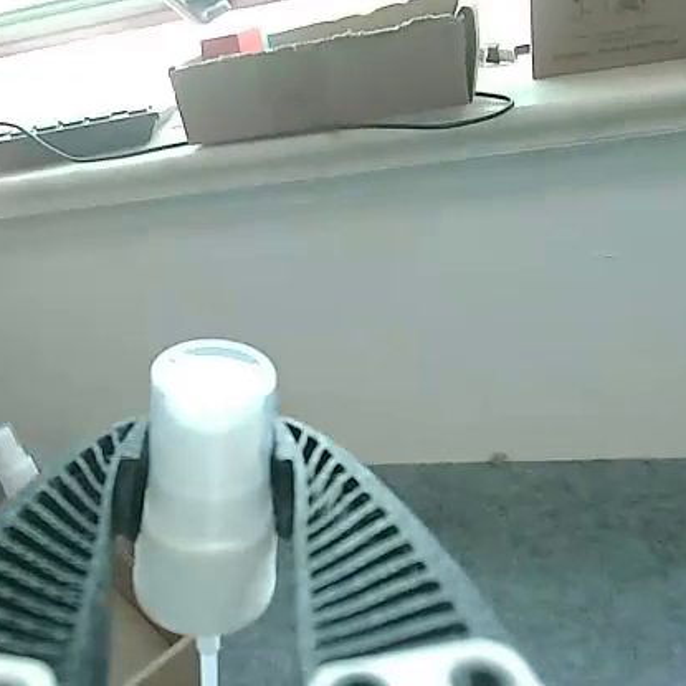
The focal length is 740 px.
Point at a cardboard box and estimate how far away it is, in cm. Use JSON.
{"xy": [399, 58], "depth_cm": 41.6}
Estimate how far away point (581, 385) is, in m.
0.514
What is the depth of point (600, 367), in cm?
50.6
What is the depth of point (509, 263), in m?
0.490
